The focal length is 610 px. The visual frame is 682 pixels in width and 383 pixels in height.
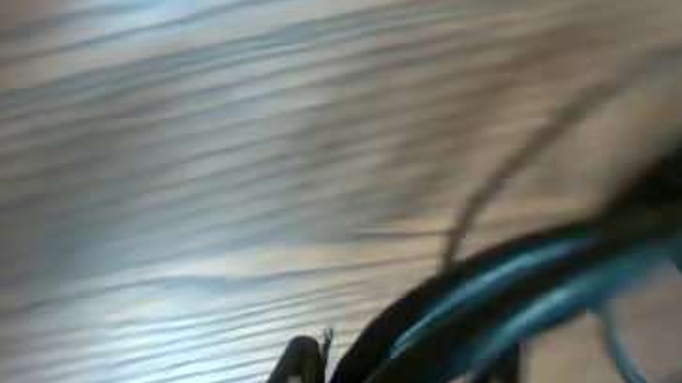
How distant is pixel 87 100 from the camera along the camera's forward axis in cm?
18.8

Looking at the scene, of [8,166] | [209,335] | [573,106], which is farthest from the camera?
[573,106]

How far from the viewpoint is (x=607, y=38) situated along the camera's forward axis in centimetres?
25.7

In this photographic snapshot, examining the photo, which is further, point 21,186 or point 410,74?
point 410,74

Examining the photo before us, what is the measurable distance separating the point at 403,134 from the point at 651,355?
0.698ft

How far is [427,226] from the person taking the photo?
252 millimetres

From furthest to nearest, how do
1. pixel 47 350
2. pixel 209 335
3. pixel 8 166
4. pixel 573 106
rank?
1. pixel 573 106
2. pixel 209 335
3. pixel 47 350
4. pixel 8 166

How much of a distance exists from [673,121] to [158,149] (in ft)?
0.78

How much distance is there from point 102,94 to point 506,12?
151 millimetres

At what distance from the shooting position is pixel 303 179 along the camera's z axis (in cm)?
22.4

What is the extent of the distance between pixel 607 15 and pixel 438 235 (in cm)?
11.8

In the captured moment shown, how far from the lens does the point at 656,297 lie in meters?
0.32

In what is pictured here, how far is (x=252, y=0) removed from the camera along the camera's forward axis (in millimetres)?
196

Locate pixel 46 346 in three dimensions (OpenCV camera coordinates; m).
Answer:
(-0.099, 0.052, 0.208)

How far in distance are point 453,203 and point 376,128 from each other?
50mm

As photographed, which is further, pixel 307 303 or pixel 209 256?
pixel 307 303

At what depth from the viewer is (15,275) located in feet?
0.65

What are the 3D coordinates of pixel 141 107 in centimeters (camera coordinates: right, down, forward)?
(-6.4, -2.7, 19.4)

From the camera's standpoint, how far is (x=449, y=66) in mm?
232

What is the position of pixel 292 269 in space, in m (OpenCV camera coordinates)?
(-0.018, 0.029, 0.235)

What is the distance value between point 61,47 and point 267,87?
0.07 metres

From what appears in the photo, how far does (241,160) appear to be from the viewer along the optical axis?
0.21 meters

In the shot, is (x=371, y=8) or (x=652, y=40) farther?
(x=652, y=40)
